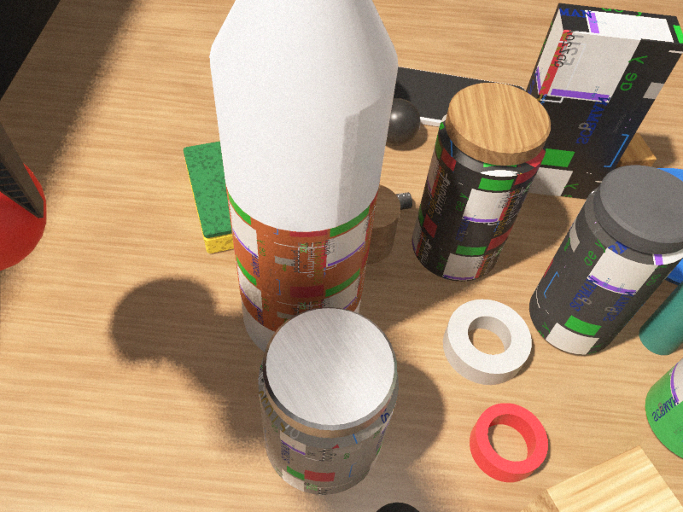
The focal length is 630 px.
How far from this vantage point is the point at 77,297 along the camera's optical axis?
1.572 feet

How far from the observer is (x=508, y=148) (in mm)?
390

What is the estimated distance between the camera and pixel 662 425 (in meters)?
0.426

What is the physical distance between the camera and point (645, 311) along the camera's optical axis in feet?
1.650

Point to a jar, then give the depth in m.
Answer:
(610, 259), 0.385 m

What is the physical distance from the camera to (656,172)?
1.289ft

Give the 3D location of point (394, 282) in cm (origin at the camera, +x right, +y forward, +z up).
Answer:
(4.2, 50.5, -2.1)

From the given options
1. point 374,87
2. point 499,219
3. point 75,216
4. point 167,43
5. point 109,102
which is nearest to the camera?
point 374,87

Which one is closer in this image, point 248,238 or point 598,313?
point 248,238

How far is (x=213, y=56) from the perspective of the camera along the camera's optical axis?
0.286 meters

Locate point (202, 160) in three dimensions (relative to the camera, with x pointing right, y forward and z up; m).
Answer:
(-0.117, 0.533, 0.081)

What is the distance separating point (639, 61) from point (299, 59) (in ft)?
0.999

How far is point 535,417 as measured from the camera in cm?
42.4

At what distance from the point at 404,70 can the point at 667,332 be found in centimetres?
35.6

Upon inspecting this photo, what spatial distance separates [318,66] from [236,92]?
0.128 ft

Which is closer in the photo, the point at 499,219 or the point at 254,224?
the point at 254,224

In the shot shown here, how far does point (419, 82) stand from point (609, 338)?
1.052ft

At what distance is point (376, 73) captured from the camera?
0.908 ft

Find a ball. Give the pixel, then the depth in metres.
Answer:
[403,123], 0.563 metres
